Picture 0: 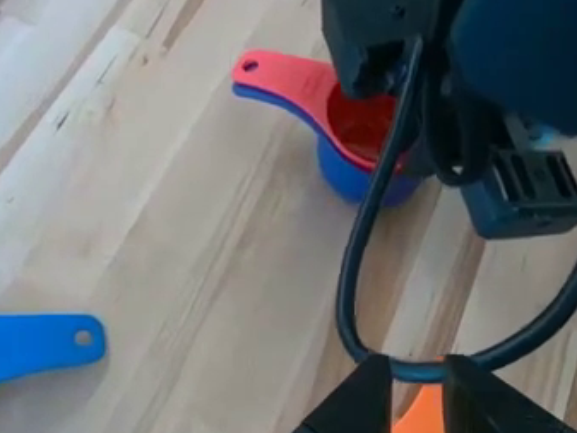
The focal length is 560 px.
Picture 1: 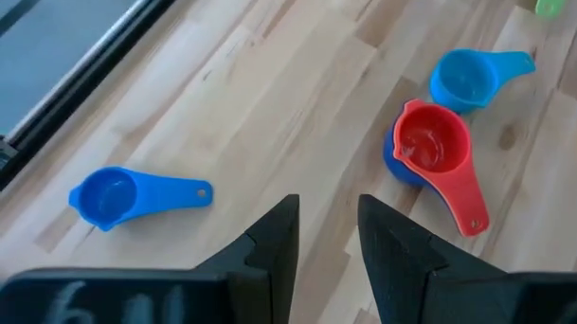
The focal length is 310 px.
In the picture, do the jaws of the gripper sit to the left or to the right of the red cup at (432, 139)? Left
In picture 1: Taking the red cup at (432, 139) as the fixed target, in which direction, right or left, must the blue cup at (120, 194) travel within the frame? Right
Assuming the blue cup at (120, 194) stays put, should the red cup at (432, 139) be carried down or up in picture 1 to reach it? Down
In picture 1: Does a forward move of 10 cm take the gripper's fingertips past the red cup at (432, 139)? Nope
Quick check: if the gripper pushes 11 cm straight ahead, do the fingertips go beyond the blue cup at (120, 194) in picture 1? Nope
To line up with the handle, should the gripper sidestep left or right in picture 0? Left
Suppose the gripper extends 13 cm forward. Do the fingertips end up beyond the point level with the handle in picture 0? Nope
